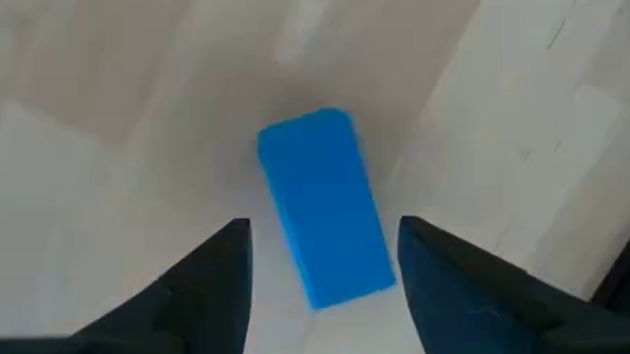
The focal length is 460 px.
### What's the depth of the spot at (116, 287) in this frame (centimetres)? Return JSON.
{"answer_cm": 17.8}

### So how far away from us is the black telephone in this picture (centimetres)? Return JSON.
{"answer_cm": null}

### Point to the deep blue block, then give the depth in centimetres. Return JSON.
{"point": [324, 202], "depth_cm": 14.8}

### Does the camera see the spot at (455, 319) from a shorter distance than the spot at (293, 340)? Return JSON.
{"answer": true}

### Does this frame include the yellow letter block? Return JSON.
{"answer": false}

